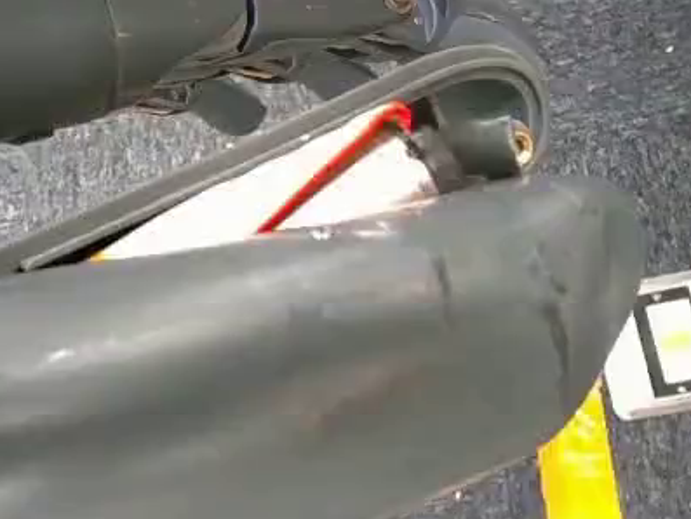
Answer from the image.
**Question:** How far back from the lens is the spot at [679, 401]?
(A) 131.0 cm
(B) 29.1 cm
(C) 61.7 cm
**Answer:** C

**Question:** What's the distance between the spot at [674, 441] and the spot at [96, 190]?
(A) 63.7 cm
(B) 109.7 cm
**Answer:** A

**Question:** What depth does the camera see the spot at [597, 138] at?
(A) 69.8 cm
(B) 106.2 cm
**Answer:** A

**Question:** How far away from the viewer does the spot at [674, 441] sit?
(A) 35.9 cm
(B) 21.1 cm
(C) 61.0 cm
(D) 12.4 cm
**Answer:** C

**Question:** Given the spot at [620, 403] and the spot at [44, 155], return the one closer to the camera.
(A) the spot at [44, 155]
(B) the spot at [620, 403]
**Answer:** B

**Question:** What distance separates the spot at [620, 403] from the spot at [679, 401]?
(A) 1.0 cm
(B) 4.7 cm
(C) 2.2 cm
**Answer:** B

